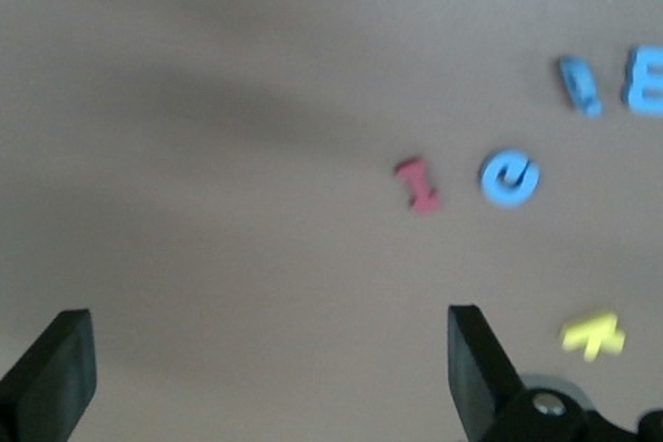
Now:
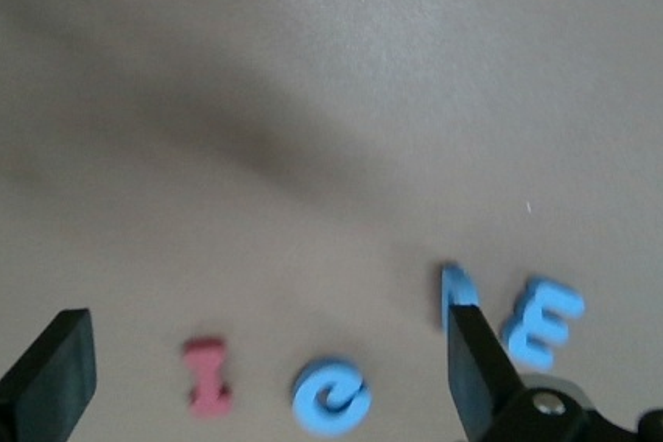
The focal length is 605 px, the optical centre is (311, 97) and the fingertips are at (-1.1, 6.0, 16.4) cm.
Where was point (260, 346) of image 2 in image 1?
[447, 155]
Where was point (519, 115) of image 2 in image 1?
out of view
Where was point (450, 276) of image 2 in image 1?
[567, 65]
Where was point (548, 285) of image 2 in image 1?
[646, 49]
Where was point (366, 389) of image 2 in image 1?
[532, 164]
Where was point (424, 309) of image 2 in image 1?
[556, 96]
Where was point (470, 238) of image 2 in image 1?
[573, 34]
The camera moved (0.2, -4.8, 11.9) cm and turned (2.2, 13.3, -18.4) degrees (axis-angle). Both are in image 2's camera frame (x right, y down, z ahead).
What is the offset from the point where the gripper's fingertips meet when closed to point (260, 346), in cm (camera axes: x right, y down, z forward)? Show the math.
Match in image 1: (447, 155)
Lens distortion: small
Corrected for the turn = (447, 155) rotated by (-2.2, -13.3, 18.4) degrees = (279, 194)
Parallax in y = 194 - 346 = -152 px
Pixels from centre = 194 - 97 = 97 px
Depth = (focal length × move down - pixels from centre × move ahead) / parallax = (605 × (-4.8) - 97 × 11.9) / (-152) = (-2904 - 1154.3) / (-152) = -4058.3 / (-152) = 26.7 cm
Right of the camera = (x - centre x) × depth / focal length = (260 - 311) × 26.7 / 605 = -2.3 cm
Down from the camera = (y - centre y) × depth / focal length = (346 - 97) × 26.7 / 605 = 11.0 cm
Offset = (right, down, depth) - fingertips = (-2.3, 11.0, 26.7) - (-1.1, 6.0, 16.4) = (-1.2, 5.0, 10.3) cm
Would closing now pinch that exact spot? no
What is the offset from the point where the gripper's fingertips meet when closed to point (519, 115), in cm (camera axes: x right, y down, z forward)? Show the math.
Match in image 1: out of view, so can't triangulate
Depth by eye ≈ 25.0 cm
Right of the camera = (x - centre x) × depth / focal length = (519 - 311) × 25.0 / 605 = 8.6 cm
Down from the camera = (y - centre y) × depth / focal length = (115 - 97) × 25.0 / 605 = 0.7 cm
Offset = (right, down, depth) - fingertips = (8.6, 0.7, 25.0) - (-1.1, 6.0, 16.4) = (9.7, -5.3, 8.6) cm
Would closing now pinch that exact spot? no
